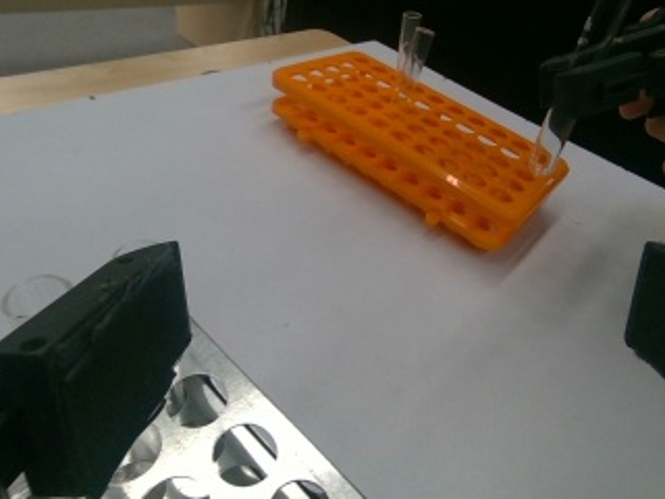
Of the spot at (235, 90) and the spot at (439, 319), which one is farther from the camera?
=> spot at (235, 90)
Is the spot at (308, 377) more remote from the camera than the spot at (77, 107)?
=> No.
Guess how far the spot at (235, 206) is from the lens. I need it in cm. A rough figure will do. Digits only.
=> 33
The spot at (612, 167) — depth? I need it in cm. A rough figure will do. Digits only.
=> 49
